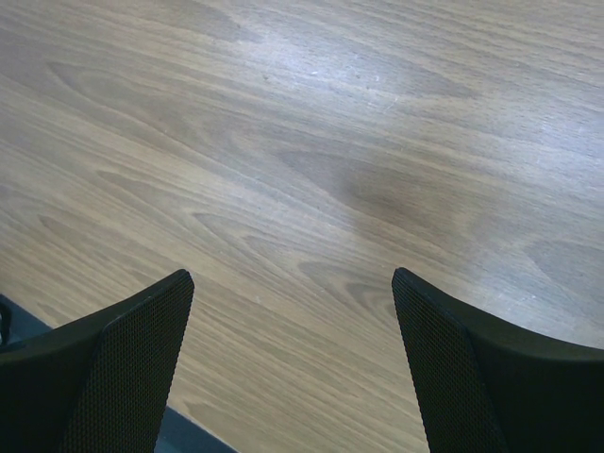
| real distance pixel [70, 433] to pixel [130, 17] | 28.1 cm |
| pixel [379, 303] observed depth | 24.5 cm |
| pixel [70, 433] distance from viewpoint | 7.5 cm |
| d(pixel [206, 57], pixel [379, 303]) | 20.2 cm |
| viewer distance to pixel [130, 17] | 26.4 cm |
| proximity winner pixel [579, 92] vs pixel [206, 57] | Pixel [579, 92] |
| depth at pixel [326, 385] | 27.3 cm |
